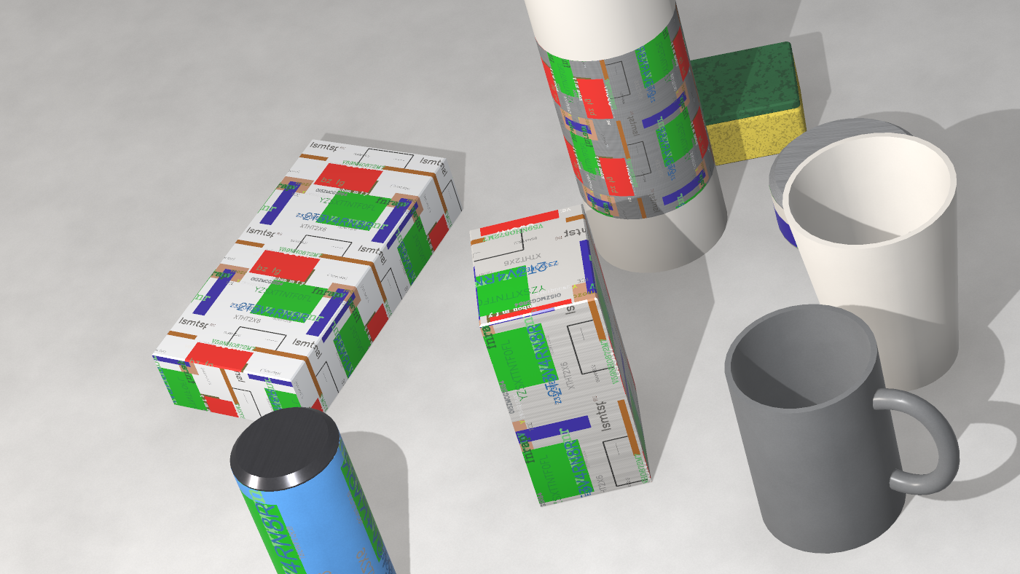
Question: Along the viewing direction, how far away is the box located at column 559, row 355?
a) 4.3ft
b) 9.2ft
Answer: a

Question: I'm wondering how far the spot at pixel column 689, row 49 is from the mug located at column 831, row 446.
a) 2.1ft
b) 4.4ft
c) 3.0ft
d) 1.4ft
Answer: d

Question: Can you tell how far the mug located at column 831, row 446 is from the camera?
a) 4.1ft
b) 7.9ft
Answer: a

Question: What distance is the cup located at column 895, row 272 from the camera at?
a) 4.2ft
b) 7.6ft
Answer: a

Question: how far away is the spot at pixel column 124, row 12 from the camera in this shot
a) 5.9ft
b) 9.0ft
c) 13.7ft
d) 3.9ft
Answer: a

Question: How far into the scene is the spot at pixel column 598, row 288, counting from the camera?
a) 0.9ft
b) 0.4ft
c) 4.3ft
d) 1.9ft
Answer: c

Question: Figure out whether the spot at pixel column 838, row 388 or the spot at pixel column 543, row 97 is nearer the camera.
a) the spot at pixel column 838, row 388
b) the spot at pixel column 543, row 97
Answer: a

